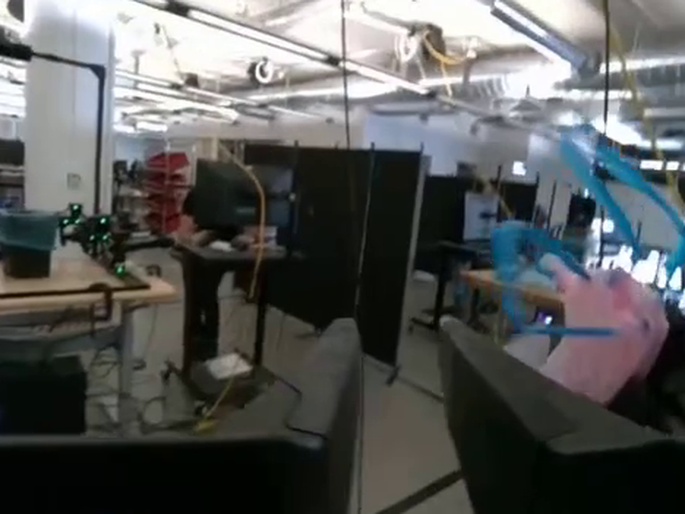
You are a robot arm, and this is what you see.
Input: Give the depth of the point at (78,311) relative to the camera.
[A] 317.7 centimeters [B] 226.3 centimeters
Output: B
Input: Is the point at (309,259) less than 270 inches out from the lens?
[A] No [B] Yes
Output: B
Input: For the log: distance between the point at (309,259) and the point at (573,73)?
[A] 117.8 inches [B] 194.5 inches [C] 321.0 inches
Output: A
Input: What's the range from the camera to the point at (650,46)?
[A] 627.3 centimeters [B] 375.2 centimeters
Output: B
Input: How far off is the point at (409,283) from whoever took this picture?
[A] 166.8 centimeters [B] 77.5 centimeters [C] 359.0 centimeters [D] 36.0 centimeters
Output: C
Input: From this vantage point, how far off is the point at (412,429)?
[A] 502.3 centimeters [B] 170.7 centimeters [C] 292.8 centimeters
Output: C
